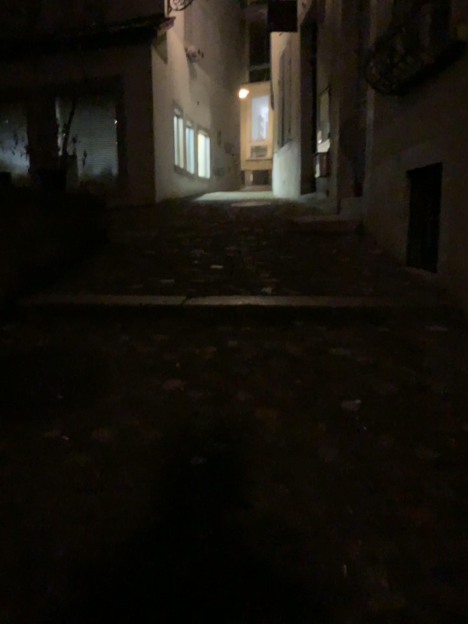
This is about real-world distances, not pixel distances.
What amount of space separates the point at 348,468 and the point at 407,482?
0.21 meters

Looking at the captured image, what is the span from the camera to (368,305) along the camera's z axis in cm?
326

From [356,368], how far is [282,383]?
39cm

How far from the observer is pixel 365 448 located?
201 centimetres

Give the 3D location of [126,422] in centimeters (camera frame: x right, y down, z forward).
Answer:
(-44, 48, 216)

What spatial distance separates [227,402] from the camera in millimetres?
2316

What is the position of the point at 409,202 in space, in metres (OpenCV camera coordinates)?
(1.40, -0.81, 4.14)

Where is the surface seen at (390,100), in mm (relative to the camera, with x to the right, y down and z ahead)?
(1322, -1728, 4414)

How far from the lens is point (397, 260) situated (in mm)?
4281

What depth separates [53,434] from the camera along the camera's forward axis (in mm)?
2076

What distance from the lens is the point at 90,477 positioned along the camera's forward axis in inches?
72.6

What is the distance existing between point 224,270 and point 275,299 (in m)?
0.75

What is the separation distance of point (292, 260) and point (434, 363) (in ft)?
6.12

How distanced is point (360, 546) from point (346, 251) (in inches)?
130

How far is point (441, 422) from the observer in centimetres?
215

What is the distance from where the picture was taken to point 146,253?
4531 millimetres

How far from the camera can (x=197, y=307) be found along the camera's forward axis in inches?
129
